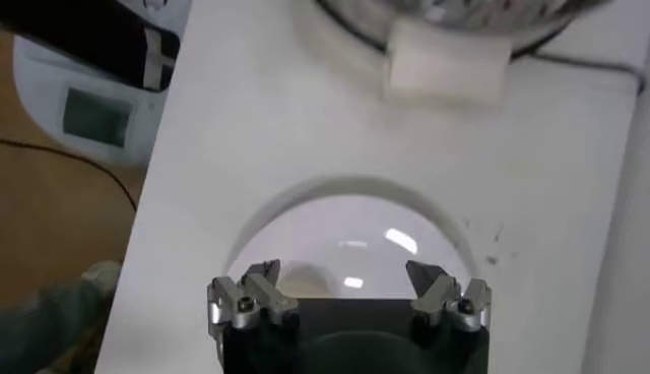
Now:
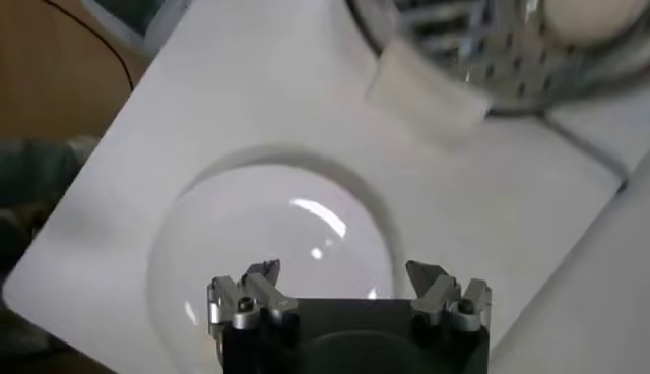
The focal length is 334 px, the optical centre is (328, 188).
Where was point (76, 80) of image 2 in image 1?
[72, 212]
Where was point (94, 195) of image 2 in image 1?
[138, 307]
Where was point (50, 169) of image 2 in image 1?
[75, 306]
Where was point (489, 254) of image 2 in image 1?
[545, 209]
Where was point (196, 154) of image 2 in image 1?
[224, 227]
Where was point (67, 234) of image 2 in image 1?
[124, 359]
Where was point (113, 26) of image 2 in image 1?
[92, 148]
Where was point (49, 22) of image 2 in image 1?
[31, 169]
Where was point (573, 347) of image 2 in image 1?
out of view
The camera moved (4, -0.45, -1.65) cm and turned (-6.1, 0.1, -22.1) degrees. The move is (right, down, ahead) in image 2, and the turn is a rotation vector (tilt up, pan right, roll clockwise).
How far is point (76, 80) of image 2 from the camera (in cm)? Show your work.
Same point in image 1: (72, 212)
Lens distortion: small
With the camera's turn undone = (72, 212) rotated by (6.1, -0.1, 22.1) degrees = (84, 78)
Disparity in x = 84 - 76 = 8 px, too small to triangulate
Depth by eye ≈ 110.4 cm
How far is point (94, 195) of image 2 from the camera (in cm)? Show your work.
Same point in image 1: (138, 307)
Lens distortion: small
With the camera's turn undone = (138, 307) rotated by (6.1, -0.1, 22.1) degrees = (117, 191)
Disparity in x = 117 - 94 = 23 px
Pixels from centre = 117 - 328 = -211 px
Depth = (focal length × move right - pixels from centre × move ahead) / disparity = (334 × 4 - (-211) × (-1.65)) / 23 = (1336 - 348.15) / 23 = 987.85 / 23 = 43.0 cm
